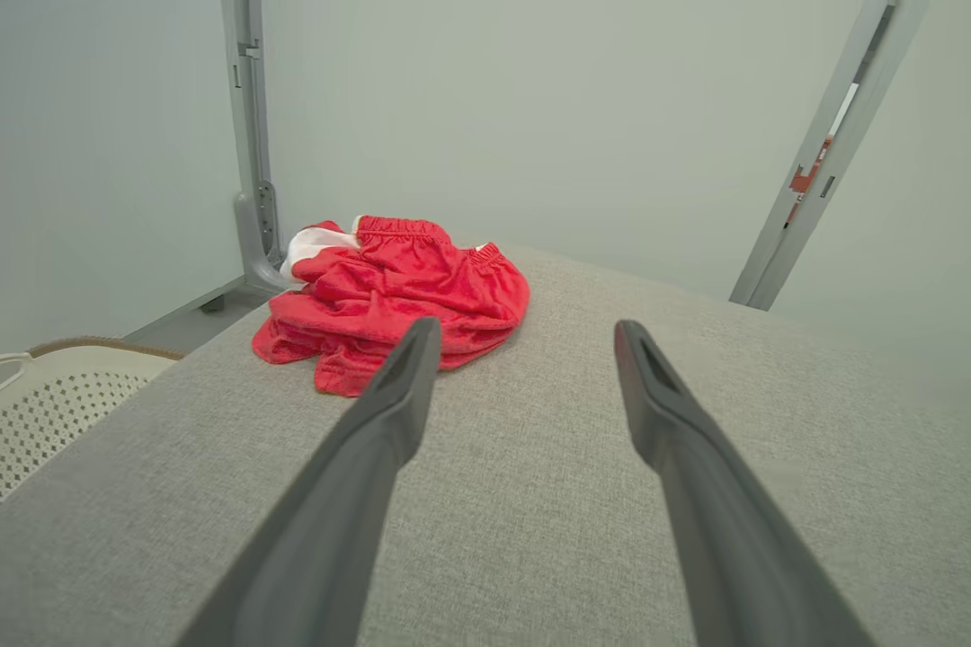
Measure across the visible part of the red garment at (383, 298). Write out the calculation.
True size ≈ 21.7 cm
Edges: (256, 334), (512, 263)
Size in pixels = √((512 - 256)² + (334 - 263)²) = 266 px
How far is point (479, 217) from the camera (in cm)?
84.7
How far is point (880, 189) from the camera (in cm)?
66.3
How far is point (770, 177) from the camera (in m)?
0.70
